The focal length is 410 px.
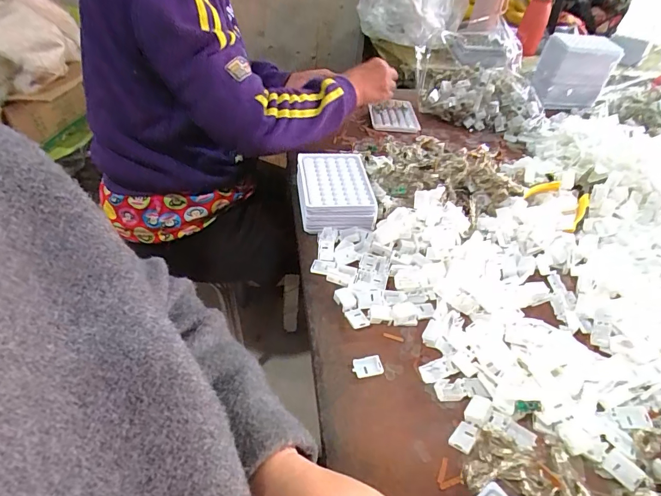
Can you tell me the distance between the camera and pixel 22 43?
1044 mm

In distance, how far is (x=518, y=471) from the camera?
1.102 ft

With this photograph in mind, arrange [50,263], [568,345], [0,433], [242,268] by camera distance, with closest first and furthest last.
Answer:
[0,433] → [50,263] → [568,345] → [242,268]

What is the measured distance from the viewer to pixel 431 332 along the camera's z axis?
0.434 meters

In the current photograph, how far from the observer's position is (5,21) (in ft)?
3.464

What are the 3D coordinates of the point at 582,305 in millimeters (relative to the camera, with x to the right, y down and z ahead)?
(300, 69, 488)

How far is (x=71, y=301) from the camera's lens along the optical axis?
0.685ft

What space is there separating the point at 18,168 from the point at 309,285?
0.323m

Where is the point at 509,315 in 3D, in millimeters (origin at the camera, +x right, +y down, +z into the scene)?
(202, 77, 461)

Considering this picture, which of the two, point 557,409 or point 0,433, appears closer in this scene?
point 0,433

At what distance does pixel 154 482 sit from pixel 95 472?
0.028m

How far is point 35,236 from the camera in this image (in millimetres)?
205

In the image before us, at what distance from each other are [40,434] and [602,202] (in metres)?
0.713

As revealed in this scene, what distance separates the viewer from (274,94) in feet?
1.915

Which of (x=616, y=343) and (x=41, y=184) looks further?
(x=616, y=343)

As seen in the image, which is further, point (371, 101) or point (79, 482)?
point (371, 101)

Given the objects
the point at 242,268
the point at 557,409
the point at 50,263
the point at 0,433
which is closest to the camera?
the point at 0,433

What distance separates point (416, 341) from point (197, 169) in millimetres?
480

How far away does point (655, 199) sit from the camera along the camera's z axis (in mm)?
630

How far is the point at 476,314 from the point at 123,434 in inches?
14.75

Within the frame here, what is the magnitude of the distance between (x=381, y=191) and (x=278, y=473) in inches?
17.12

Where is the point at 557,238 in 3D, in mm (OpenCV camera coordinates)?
(312, -13, 563)

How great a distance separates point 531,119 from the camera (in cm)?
84.4
